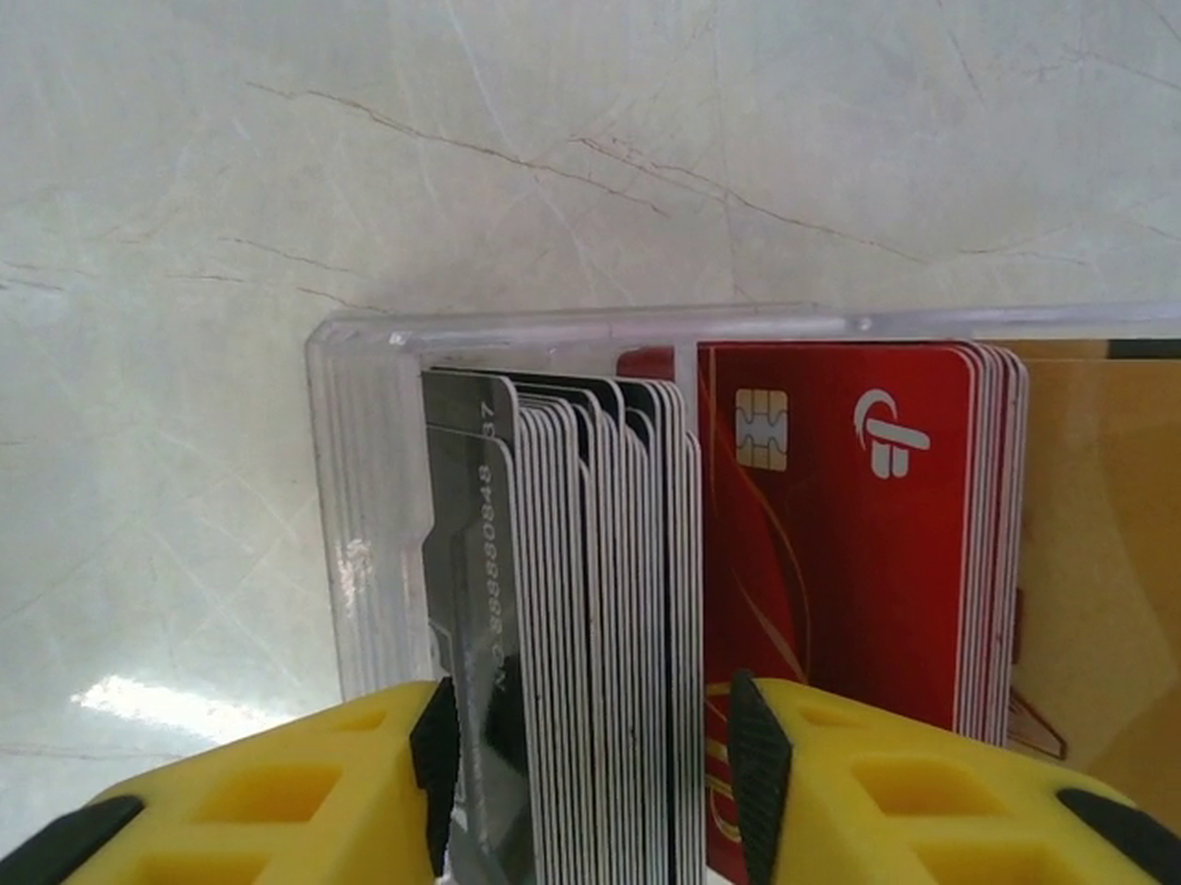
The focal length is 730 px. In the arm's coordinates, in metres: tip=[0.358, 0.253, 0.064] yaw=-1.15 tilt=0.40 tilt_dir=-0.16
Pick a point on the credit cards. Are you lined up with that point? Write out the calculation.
Credit cards: pixel (849, 535)
Going straight down, the gripper lands at: (593, 718)
Offset right in the picture ≈ 0.032 m
Offset up in the picture ≈ 0.023 m
Picture right, in the arm's axes = (cos(yaw), sin(yaw)) = (cos(-1.15), sin(-1.15)) = (0.408, -0.913)
Picture up, in the arm's axes = (-sin(yaw), cos(yaw)) = (0.913, 0.408)
Move = offset right × picture right + offset up × picture up = 0.032 × (0.408, -0.913) + 0.023 × (0.913, 0.408) = (0.034, -0.020) m
Target = tip + move = (0.358, 0.253) + (0.034, -0.020) = (0.392, 0.233) m
Length of the move = √(0.034² + (-0.020)²) = 0.039 m
Lined up (within 0.02 m)? 0.039 ≥ 0.02, so no
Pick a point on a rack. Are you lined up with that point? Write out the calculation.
Rack: pixel (360, 480)
Going straight down, the gripper lands at: (593, 718)
Offset right in the picture ≈ -0.032 m
Offset up in the picture ≈ 0.024 m
Picture right, in the arm's axes = (cos(yaw), sin(yaw)) = (cos(-1.15), sin(-1.15)) = (0.408, -0.913)
Picture up, in the arm's axes = (-sin(yaw), cos(yaw)) = (0.913, 0.408)
Move = offset right × picture right + offset up × picture up = -0.032 × (0.408, -0.913) + 0.024 × (0.913, 0.408) = (0.009, 0.039) m
Target = tip + move = (0.358, 0.253) + (0.009, 0.039) = (0.367, 0.292) m
Length of the move = √(0.009² + 0.039²) = 0.040 m
Lined up (within 0.02 m)? 0.040 ≥ 0.02, so no
